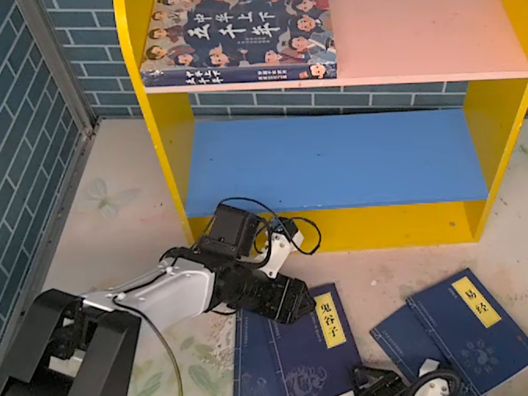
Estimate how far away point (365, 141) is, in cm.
103.1
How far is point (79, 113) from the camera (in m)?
1.25
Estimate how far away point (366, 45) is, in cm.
77.1
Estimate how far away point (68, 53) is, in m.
1.14
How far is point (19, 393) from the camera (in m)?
0.47
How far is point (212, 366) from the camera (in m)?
0.90
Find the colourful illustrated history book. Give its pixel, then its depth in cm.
(235, 33), 73.6 cm
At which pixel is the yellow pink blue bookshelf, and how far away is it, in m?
(403, 146), 1.028 m
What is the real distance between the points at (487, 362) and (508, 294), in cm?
14.1
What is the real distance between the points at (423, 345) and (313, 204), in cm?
28.5
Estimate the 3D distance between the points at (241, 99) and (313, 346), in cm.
59.1
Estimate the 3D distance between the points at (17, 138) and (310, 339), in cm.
63.5
